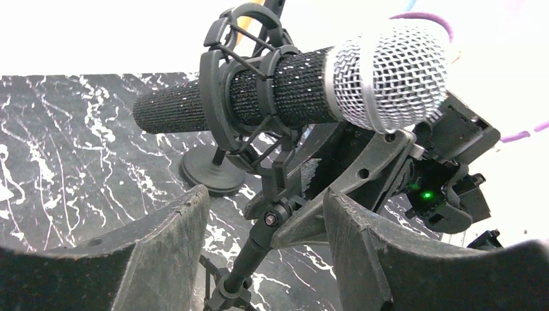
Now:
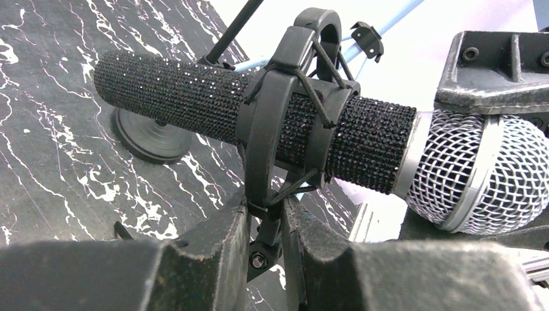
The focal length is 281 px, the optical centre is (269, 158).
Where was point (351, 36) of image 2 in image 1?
hidden
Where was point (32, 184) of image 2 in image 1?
[126, 218]
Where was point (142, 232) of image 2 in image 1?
[210, 251]
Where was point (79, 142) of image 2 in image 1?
[156, 187]
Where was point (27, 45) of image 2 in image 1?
[120, 128]
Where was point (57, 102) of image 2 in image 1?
[140, 161]
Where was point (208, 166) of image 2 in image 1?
hidden
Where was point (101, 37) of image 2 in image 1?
hidden
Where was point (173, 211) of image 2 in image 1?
[236, 233]
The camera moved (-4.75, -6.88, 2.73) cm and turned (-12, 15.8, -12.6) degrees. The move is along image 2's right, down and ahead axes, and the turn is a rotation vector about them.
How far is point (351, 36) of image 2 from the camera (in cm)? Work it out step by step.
Same point in image 1: hidden, so can't triangulate
Depth ≈ 42.9 cm
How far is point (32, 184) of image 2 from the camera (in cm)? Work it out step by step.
Same point in image 1: (126, 218)
Lens distortion: small
Corrected for the turn = (126, 218) rotated by (12, -15.8, 12.6) degrees = (7, 116)
Shift in y = 116 - 184 = -68 px
Pixels from centre = 116 - 158 = -42 px
Depth = (focal length · move down - pixels from centre · move ahead) / shift = (281 · (-6.88) - (-42) · 2.73) / (-68) = (-1933.28 - (-114.66)) / (-68) = -1818.62 / (-68) = 26.7 cm
